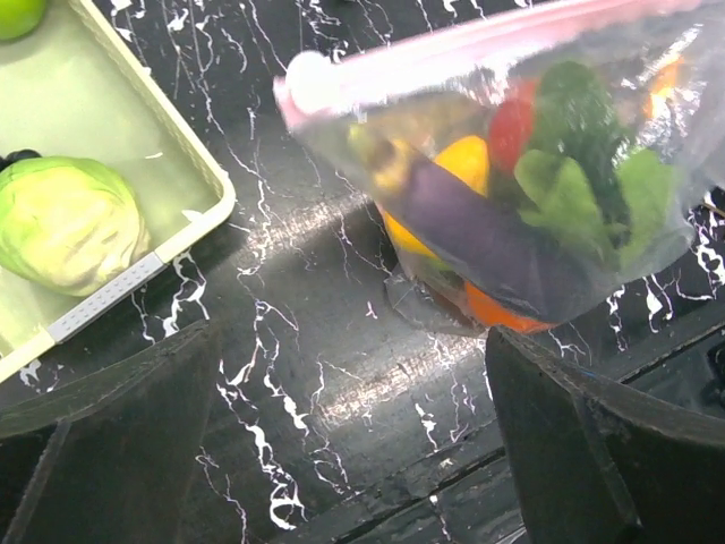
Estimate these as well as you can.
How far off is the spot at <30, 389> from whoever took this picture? Around 36.1 centimetres
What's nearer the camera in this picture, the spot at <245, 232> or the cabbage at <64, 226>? The cabbage at <64, 226>
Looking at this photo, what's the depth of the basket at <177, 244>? Around 30.7 centimetres
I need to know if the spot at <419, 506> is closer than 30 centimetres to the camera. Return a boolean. False
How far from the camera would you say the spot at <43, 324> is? Around 36.4 centimetres
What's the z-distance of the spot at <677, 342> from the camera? Around 45.9 centimetres
